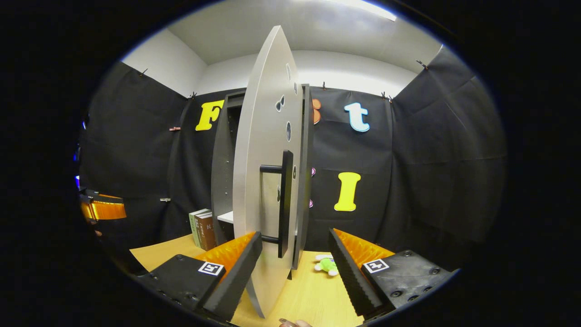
Query: What's the z-distance of the spot at pixel x=199, y=156 from the camera in inches?
Result: 35.7 in
Query: Tell me the distance from the camera to the spot at pixel x=298, y=229. [inches]
Result: 16.9 in
Query: The spot at pixel x=346, y=204 or the spot at pixel x=307, y=161, which one's closer?
Result: the spot at pixel x=307, y=161
